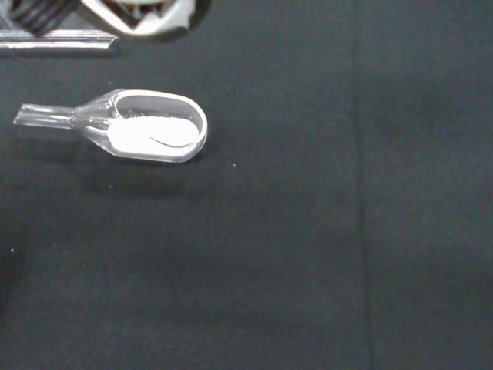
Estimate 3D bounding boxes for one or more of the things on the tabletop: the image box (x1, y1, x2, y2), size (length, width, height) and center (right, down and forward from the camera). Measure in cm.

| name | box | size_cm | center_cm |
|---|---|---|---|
| clear glass weighing funnel | [14, 89, 207, 163] | [10.4, 3.0, 2.2] | [-7.2, -3.2, 25.2] |

